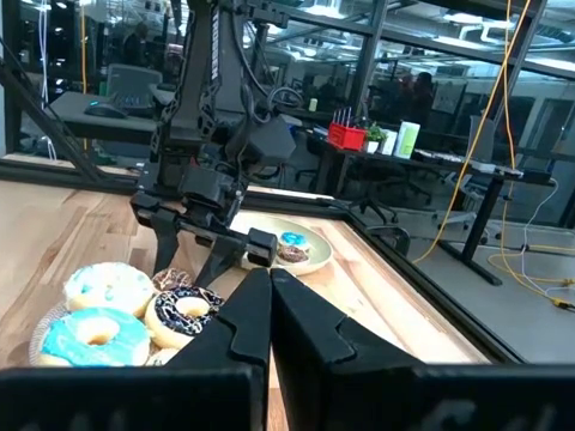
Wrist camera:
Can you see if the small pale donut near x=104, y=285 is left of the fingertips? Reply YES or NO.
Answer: YES.
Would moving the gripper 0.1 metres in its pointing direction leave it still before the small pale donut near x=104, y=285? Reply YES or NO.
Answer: YES.
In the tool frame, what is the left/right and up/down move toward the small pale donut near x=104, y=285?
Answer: Left: 0.135 metres and down: 0.136 metres.
